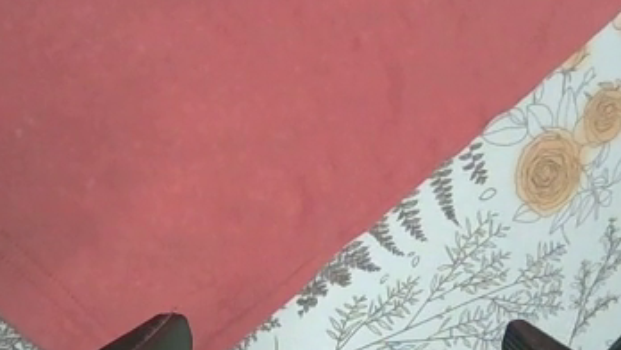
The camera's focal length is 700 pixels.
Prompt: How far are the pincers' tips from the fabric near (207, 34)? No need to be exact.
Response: around 6in

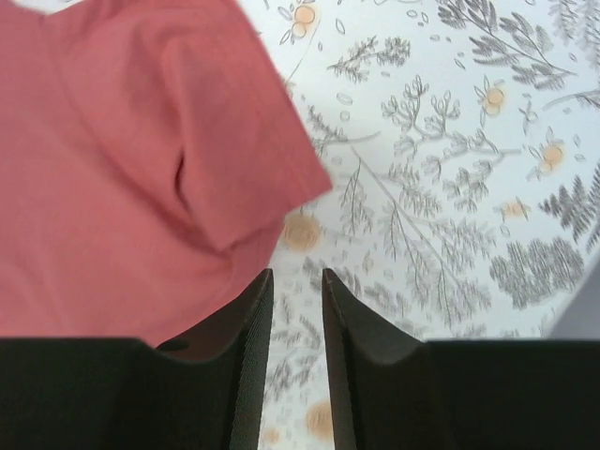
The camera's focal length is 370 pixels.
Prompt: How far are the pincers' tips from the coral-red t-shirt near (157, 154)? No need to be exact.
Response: around 6in

